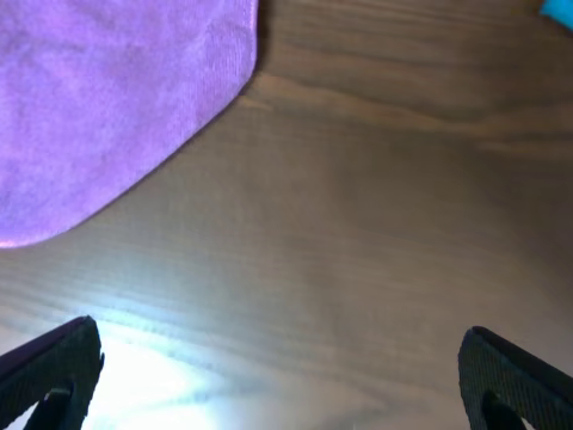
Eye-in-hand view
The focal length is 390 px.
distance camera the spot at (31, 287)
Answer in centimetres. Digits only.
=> 25.0
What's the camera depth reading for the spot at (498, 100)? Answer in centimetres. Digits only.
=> 25.9
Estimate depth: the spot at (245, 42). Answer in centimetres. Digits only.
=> 25.7
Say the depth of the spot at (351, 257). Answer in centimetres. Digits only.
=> 25.3
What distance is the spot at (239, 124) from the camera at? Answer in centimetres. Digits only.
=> 25.6
